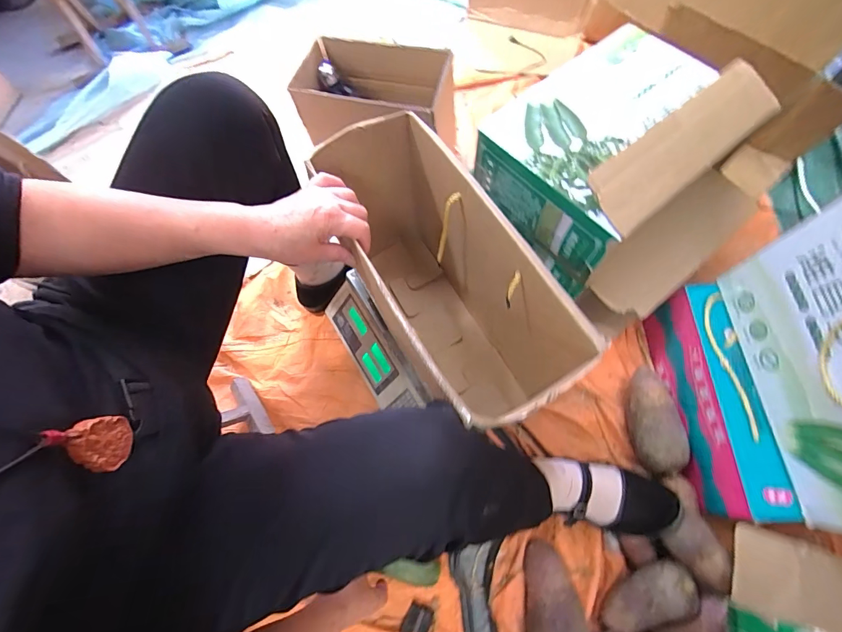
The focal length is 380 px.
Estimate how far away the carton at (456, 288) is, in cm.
51.5
